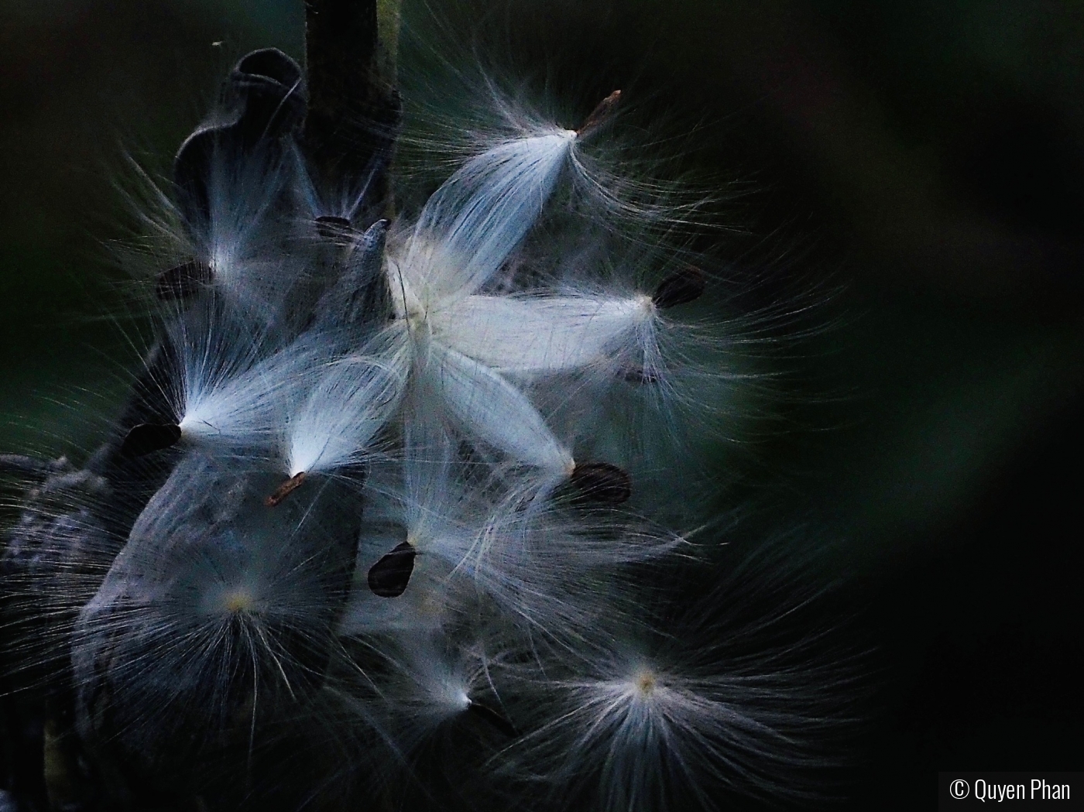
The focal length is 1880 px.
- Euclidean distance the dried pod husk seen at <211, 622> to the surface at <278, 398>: 0.031m
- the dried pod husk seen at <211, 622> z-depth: 0.248m
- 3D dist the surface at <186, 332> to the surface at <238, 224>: 0.019m
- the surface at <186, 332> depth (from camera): 0.260m
